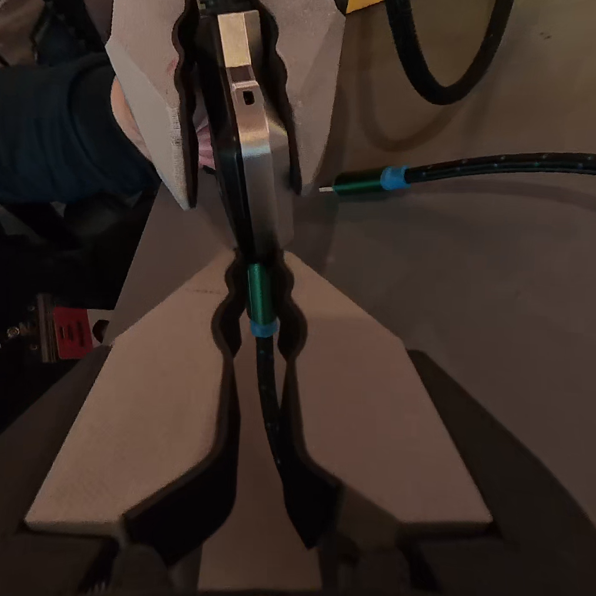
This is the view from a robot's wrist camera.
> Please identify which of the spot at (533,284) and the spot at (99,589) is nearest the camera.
spot at (99,589)
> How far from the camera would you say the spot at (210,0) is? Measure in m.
0.127
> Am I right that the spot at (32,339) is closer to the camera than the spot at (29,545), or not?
No
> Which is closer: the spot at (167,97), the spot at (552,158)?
spot at (167,97)
